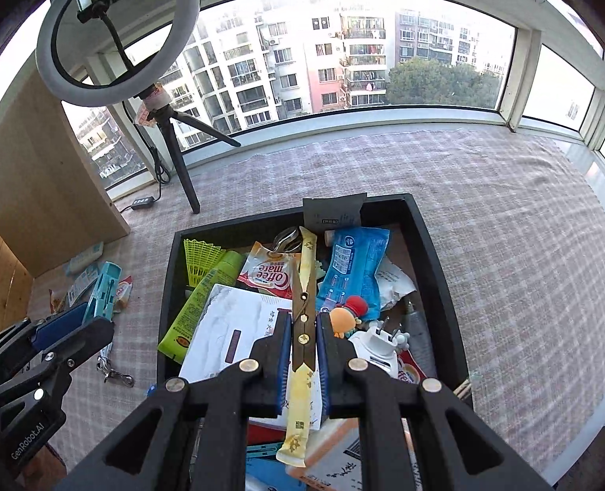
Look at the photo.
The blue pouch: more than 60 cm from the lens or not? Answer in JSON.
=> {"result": false}
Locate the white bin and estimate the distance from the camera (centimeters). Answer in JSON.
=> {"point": null, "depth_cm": null}
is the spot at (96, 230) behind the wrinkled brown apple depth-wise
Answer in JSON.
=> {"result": null}
